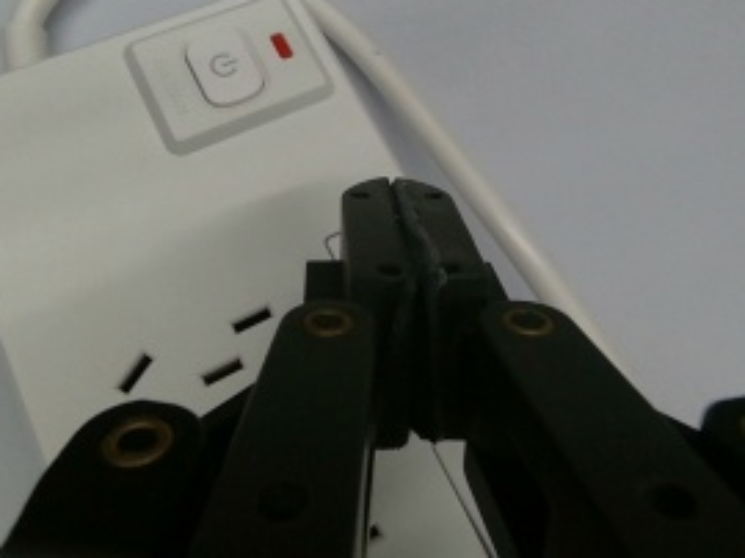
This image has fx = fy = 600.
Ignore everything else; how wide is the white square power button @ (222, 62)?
0.014 m
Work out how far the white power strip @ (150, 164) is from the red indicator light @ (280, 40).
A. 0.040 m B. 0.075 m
A. 0.040 m
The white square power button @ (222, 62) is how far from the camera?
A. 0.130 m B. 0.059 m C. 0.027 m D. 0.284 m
A. 0.130 m
